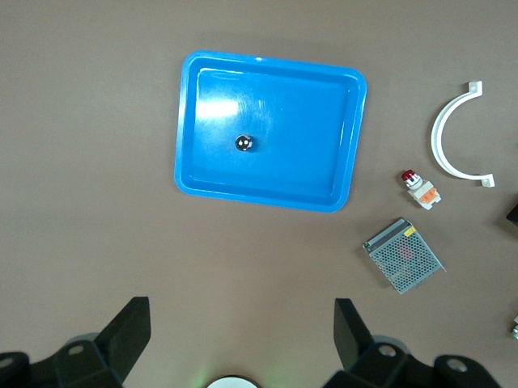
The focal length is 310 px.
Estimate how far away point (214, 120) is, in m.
0.602
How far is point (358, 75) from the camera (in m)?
0.548
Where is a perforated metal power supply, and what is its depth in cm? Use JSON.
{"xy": [398, 250], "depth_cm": 59.8}
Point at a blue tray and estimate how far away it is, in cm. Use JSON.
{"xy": [297, 109], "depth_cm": 59.3}
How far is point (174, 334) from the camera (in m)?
0.695
